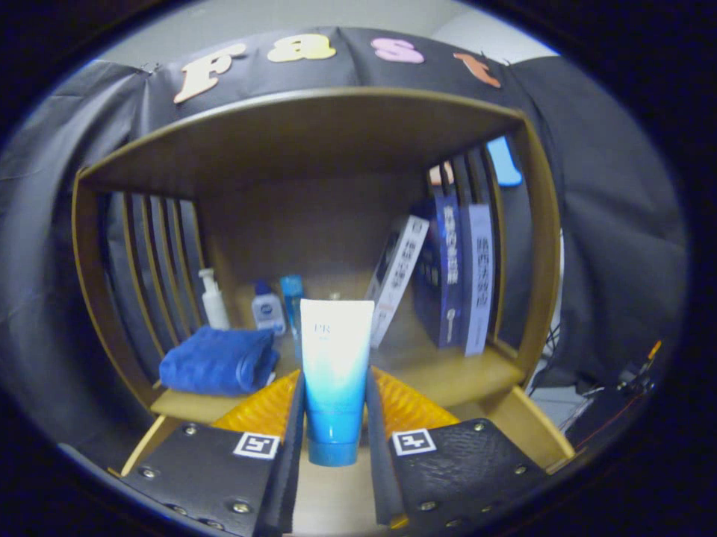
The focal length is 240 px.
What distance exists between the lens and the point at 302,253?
52.4 cm

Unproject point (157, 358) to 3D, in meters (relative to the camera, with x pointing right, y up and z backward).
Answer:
(-0.587, -0.302, -0.492)

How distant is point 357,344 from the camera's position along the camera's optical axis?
0.121 meters

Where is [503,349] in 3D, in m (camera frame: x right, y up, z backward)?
(0.225, -0.136, -0.306)

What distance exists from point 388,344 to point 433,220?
0.819 ft

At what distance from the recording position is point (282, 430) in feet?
0.225

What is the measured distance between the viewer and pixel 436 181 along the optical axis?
49.3cm

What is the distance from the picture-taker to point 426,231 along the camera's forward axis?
1.193 ft

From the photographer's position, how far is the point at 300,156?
34.5 centimetres

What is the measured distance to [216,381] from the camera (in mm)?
243

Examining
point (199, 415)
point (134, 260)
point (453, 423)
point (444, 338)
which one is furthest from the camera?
point (444, 338)

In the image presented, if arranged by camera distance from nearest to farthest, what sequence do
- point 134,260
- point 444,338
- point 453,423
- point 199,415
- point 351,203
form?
1. point 453,423
2. point 199,415
3. point 134,260
4. point 444,338
5. point 351,203

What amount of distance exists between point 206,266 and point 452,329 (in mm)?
518

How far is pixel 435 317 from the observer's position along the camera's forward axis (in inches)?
14.94

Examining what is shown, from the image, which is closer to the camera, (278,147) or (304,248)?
(278,147)

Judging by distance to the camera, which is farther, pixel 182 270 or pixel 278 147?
pixel 182 270

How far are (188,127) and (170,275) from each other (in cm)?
30.0

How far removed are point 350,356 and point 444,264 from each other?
26.0cm

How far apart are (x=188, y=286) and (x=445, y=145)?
21.56 inches

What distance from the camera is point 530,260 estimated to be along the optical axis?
0.676 metres

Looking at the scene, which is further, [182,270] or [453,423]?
[182,270]

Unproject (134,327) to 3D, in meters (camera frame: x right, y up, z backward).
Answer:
(-0.642, -0.188, -0.459)

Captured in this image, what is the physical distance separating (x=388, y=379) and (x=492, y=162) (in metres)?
0.360
